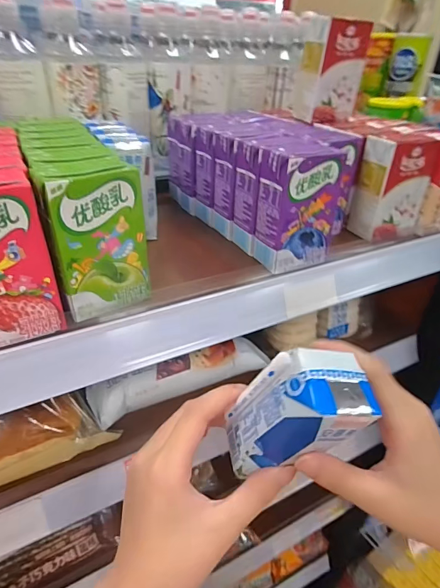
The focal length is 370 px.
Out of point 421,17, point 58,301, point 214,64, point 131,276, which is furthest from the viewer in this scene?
point 421,17

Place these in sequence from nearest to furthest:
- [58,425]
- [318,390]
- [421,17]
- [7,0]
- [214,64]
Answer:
[318,390]
[58,425]
[7,0]
[214,64]
[421,17]

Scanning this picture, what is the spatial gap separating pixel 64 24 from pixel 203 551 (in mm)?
542

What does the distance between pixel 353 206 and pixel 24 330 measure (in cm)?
36.1

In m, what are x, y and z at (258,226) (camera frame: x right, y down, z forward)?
(0.037, -0.065, 0.356)

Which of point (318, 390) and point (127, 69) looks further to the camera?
point (127, 69)

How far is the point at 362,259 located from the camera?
1.268 feet

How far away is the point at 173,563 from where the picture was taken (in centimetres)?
21.0

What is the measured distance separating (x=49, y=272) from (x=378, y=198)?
0.331m

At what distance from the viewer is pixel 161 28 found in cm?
48.1

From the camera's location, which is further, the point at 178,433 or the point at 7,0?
the point at 7,0

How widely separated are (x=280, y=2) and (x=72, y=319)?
7.529 ft

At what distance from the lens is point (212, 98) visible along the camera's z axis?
0.532m

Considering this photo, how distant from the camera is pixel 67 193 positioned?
9.27 inches

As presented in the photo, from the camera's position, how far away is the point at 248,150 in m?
0.341

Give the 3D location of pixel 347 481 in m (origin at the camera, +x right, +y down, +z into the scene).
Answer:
(0.075, 0.110, 0.217)

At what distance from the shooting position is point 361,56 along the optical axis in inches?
17.11

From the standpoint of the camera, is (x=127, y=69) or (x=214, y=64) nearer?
(x=127, y=69)

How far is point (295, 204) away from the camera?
1.058 feet

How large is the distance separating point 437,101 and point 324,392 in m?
0.423

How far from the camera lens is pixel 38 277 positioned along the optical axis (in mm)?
246

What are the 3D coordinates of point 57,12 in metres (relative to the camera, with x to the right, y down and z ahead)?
(-0.188, -0.325, 0.427)

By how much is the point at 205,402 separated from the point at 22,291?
5.54 inches
